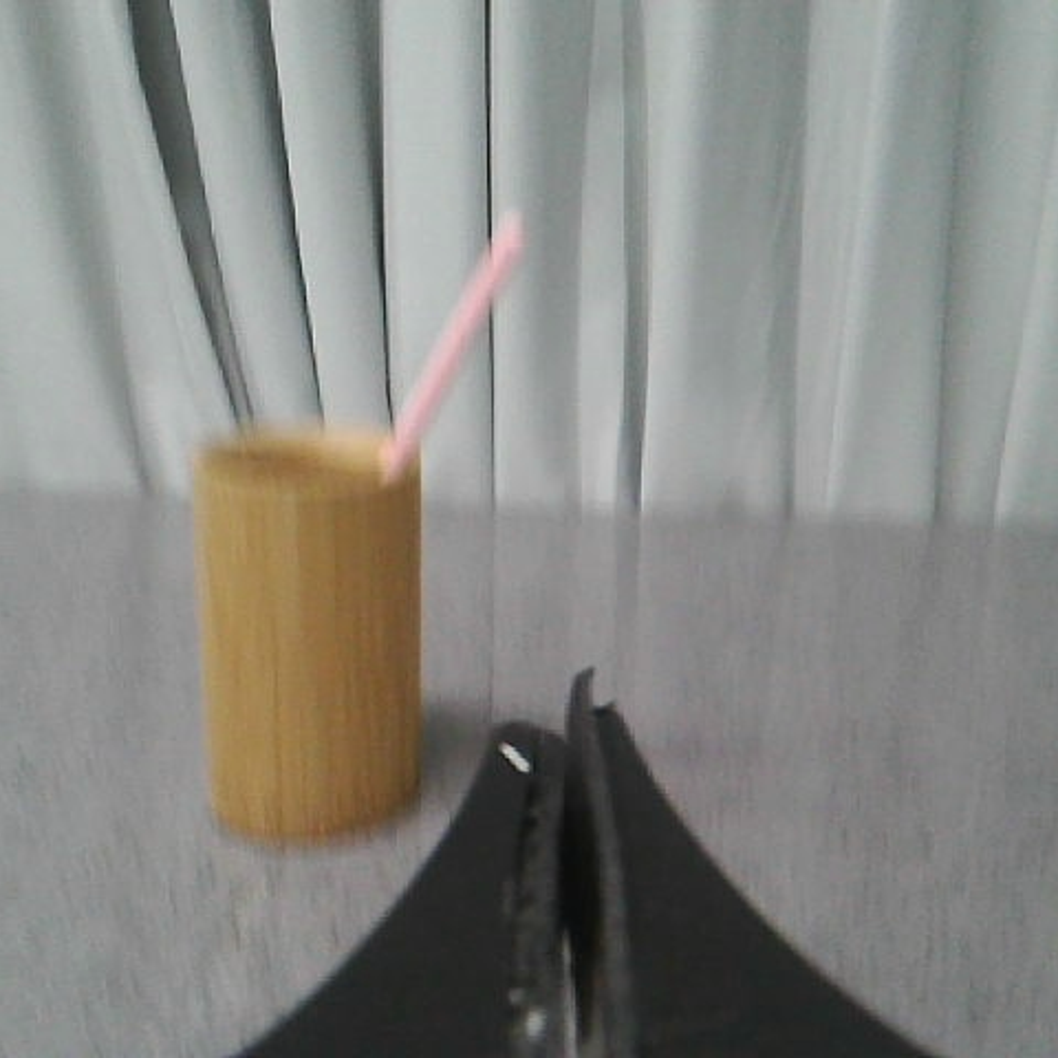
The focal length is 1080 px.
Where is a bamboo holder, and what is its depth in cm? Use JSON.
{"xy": [309, 545], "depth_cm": 36.3}
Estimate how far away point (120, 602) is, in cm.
61.1
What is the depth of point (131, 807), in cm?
41.1
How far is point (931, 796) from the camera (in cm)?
42.2
